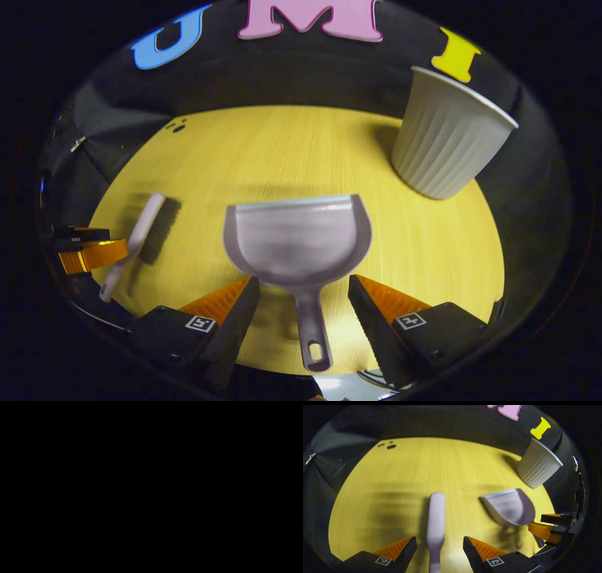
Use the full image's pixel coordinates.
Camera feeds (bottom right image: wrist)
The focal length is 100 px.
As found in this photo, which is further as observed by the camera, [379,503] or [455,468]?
[455,468]

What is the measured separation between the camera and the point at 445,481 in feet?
1.02

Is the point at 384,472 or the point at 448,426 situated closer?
the point at 384,472

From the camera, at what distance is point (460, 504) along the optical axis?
0.885 feet

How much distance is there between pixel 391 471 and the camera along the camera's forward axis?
0.30 metres

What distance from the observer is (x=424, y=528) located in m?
0.21

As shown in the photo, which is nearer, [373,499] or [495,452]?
[373,499]

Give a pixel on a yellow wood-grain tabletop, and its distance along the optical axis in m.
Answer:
[414,475], 0.306 m

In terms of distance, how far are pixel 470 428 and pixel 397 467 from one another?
0.44 meters

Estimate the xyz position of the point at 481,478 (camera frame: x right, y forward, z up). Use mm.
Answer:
(109, 352, 46)

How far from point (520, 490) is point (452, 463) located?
29.9 centimetres

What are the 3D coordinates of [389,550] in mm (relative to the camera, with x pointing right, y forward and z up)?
(-68, 71, -79)

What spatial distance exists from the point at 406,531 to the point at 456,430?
22.37 inches

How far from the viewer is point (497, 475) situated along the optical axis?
38.5cm

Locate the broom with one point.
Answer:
(436, 527)

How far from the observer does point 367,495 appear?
8.93 inches

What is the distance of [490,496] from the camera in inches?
11.40

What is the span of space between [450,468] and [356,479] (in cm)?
39.1

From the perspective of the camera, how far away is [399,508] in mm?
230
